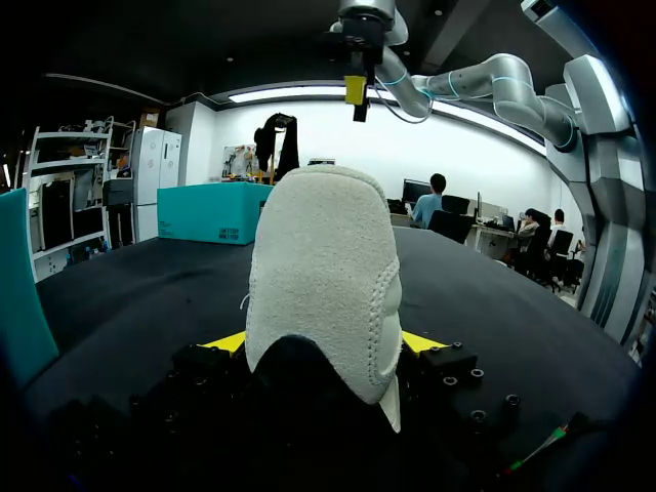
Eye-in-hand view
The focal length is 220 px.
At what distance from the camera does the surface at (238,159) appear? In cm, please. Roughly is fine. Spell it out.
Three hundred eighteen centimetres.
Let me check the distance from the surface at (441,325) to the surface at (364,118). In cm, please. Roughly is fine. Spell it out.
Thirty-two centimetres.
From where the camera is, is the surface at (441,325) the more distant one compared to the surface at (506,209)?
No.
Checking: how far is the surface at (422,202) from the surface at (402,303)? In cm, please. Roughly is fine. Spell it out.
Two hundred twenty-six centimetres.
How far off is the surface at (402,303) from whoever took this picture? In cm, please. Roughly is fine. Spell it out.
Twenty-four centimetres.
What's the range from the camera to the surface at (364,118)? In cm, please. Roughly is fine. Spell it out.
Thirty-one centimetres.
The surface at (238,159) to the surface at (506,209), how far? In cm, please. Roughly is fine. Spell it out.
Four hundred seventy-three centimetres.
